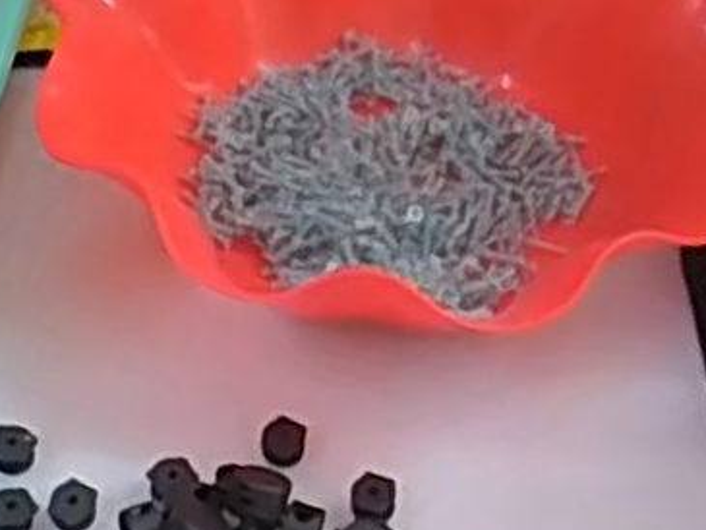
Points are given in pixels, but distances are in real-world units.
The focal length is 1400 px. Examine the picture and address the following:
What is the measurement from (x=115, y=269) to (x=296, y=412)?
0.088 m

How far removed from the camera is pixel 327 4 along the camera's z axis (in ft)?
1.784

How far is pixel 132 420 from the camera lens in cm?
41.8

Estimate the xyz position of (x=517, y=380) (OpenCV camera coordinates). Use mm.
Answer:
(52, 37, 446)

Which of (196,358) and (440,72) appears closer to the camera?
(196,358)

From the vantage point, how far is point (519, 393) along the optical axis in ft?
1.450

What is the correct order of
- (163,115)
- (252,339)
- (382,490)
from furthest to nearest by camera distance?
(163,115)
(252,339)
(382,490)

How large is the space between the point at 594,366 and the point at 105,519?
16.5 centimetres

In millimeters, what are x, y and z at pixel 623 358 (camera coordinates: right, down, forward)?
(88, 31, 457)

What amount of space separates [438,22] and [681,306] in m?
0.147

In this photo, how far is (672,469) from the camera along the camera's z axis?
42.7 centimetres

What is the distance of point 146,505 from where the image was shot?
1.285ft

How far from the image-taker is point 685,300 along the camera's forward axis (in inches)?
18.81

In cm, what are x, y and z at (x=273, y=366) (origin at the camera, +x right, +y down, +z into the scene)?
(-2.5, 3.2, 43.5)

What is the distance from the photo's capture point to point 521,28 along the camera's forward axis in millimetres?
528

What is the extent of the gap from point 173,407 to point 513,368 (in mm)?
110

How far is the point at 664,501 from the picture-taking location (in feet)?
1.365

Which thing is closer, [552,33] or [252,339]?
[252,339]

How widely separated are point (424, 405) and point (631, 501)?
69mm

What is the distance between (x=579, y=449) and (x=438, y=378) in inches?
1.93

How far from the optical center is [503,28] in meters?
0.531

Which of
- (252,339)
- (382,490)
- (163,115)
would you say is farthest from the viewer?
(163,115)

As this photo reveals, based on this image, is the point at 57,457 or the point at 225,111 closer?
the point at 57,457
